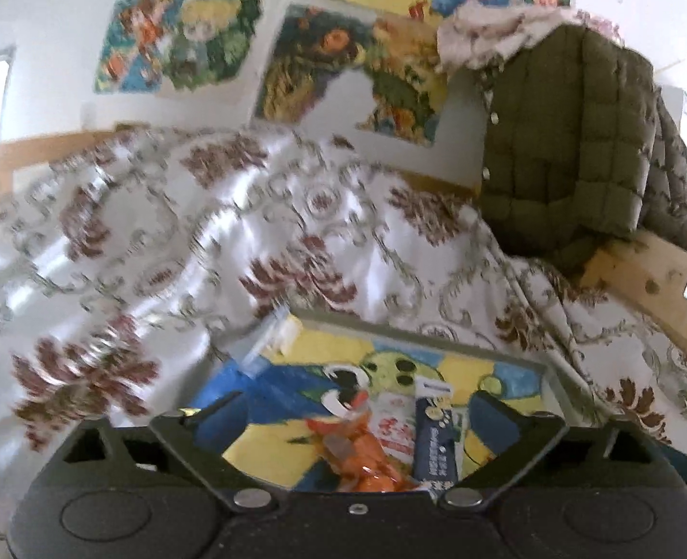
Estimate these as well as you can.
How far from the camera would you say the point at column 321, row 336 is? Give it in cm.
approx. 42.2 cm

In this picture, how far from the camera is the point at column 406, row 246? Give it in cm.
approx. 56.6 cm

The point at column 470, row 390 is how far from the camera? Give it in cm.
approx. 37.6 cm

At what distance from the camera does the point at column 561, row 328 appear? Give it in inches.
approx. 17.9 in

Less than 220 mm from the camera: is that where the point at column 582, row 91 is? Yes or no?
no

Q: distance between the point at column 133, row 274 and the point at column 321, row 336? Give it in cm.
approx. 24.7 cm

